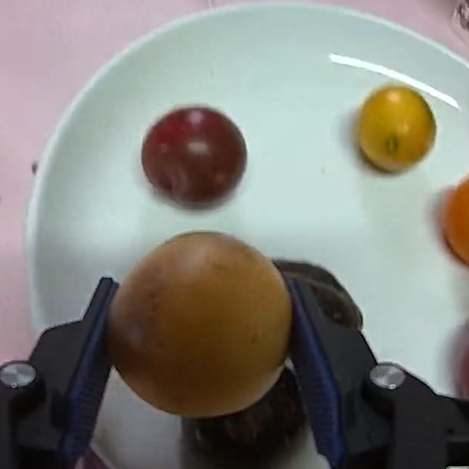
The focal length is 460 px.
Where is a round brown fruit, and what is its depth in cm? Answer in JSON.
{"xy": [202, 315], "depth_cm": 9.0}
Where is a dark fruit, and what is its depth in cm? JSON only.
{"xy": [194, 152], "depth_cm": 16.7}
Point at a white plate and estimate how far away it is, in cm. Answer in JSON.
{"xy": [290, 74], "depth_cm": 23.1}
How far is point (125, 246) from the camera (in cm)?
17.6
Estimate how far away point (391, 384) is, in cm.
7.1
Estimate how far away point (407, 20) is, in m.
0.283
